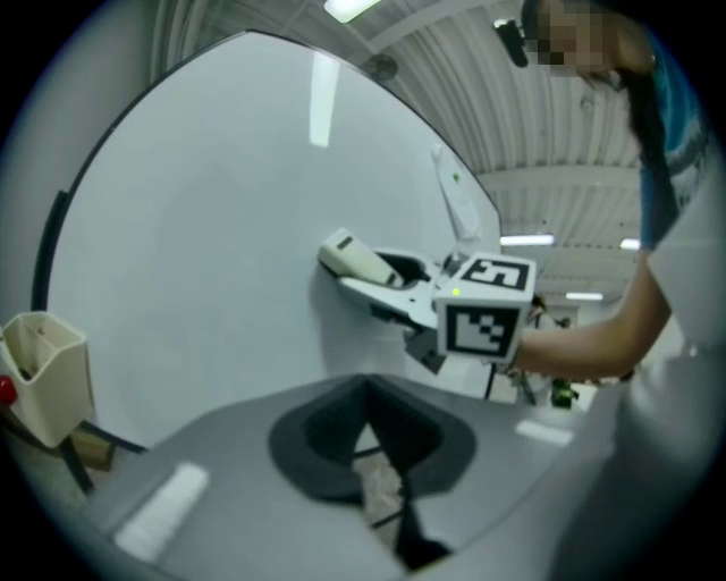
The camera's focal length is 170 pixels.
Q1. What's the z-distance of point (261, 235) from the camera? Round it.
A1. 7 inches

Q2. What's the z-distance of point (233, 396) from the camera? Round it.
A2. 6 inches

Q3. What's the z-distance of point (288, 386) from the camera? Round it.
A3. 8 inches

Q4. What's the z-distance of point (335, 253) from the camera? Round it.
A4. 7 inches

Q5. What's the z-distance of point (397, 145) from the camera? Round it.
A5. 13 inches

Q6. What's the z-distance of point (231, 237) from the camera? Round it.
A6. 7 inches

